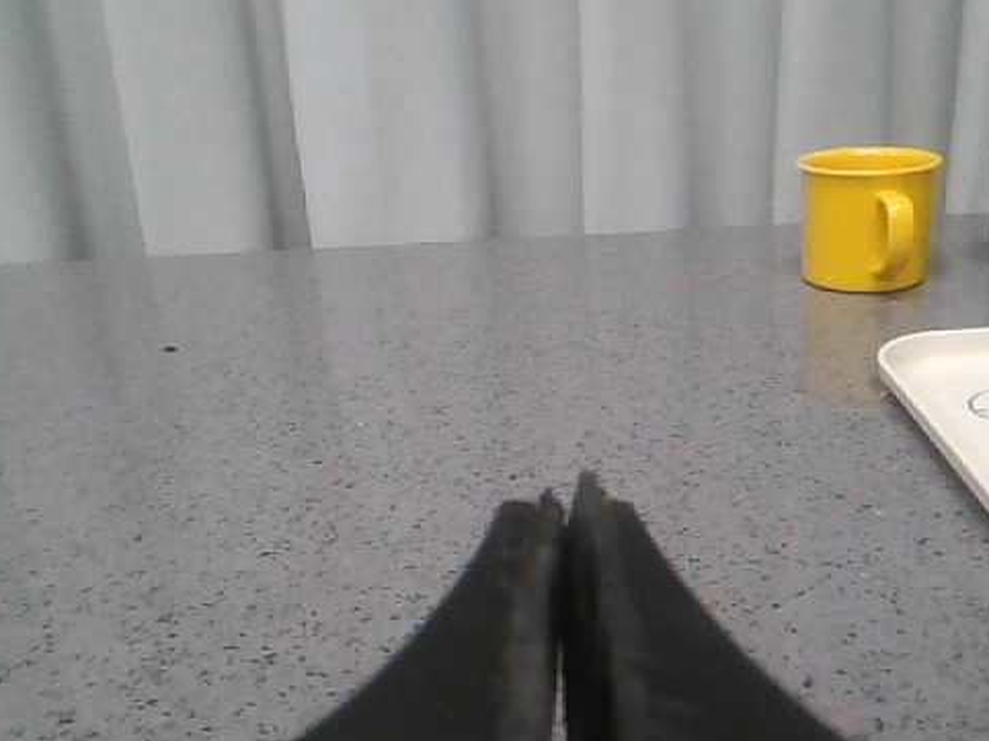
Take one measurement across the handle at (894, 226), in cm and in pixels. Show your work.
Real size ≈ 4.5 cm
Edge pixels: (892, 276), (896, 192)
Apparent size = √((896 - 892)² + (276 - 192)²) = 84 px
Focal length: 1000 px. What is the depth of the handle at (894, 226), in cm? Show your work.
Distance from the camera = focal length × real size / apparent size = 1000 × 4.5 / 84 = 53.6 cm
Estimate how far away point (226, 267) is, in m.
0.693
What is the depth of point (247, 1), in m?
0.684
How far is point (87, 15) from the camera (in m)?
0.682
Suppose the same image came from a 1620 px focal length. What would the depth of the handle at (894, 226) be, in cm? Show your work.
Distance from the camera = focal length × real size / apparent size = 1620 × 4.5 / 84 = 86.8 cm
